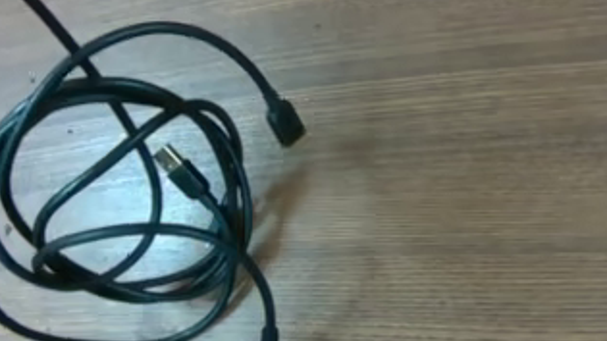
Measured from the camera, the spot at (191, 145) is 15.9 in away.
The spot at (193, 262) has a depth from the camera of 15.2 in.
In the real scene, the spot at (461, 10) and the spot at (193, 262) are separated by 8.5 in, point to point.
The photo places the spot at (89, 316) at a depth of 16.2 in.
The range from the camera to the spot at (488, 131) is 13.1 in.
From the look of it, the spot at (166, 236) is 15.0 in from the camera.
